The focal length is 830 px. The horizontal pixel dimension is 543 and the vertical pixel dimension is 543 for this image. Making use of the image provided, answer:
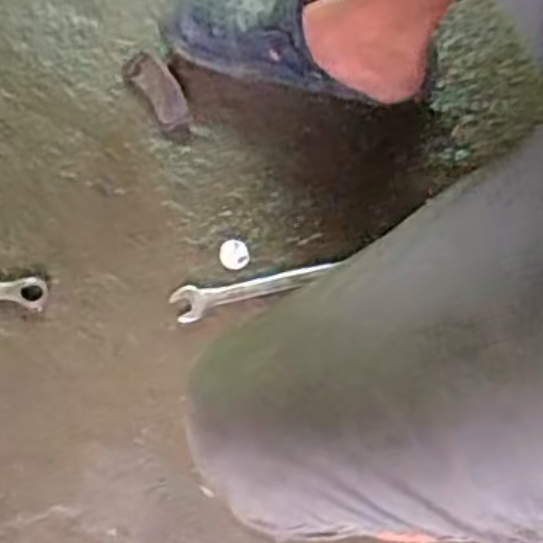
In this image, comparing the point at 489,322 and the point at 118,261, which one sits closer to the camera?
the point at 489,322

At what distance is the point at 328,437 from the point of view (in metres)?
0.469

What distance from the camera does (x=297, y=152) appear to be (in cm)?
87.8

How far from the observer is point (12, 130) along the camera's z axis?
2.829 ft

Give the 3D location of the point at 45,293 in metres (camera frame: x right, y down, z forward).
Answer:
(-0.218, 0.021, 0.793)

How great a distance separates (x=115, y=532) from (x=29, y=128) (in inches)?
16.69

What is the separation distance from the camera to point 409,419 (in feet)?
1.506

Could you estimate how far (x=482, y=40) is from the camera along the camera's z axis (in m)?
0.937

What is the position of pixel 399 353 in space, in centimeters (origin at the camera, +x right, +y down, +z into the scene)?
(7.2, 4.6, 46.8)

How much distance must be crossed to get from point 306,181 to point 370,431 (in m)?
0.441

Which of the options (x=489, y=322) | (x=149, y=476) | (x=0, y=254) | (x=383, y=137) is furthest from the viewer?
(x=383, y=137)

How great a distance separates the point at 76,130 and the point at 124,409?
304 millimetres

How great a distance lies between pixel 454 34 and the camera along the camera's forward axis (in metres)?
0.939

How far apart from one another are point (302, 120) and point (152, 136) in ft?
0.520

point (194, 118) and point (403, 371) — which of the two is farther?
point (194, 118)

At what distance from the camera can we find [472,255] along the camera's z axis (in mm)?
470

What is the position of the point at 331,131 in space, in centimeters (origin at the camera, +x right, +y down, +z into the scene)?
(6.2, -14.6, 89.1)

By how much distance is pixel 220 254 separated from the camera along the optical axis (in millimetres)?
819

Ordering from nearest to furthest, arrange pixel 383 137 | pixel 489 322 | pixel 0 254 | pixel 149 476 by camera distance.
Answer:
1. pixel 489 322
2. pixel 149 476
3. pixel 0 254
4. pixel 383 137

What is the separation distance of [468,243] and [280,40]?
0.427 metres

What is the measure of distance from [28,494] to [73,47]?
481 mm

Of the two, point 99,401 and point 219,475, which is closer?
point 219,475

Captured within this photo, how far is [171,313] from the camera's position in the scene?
31.09 inches
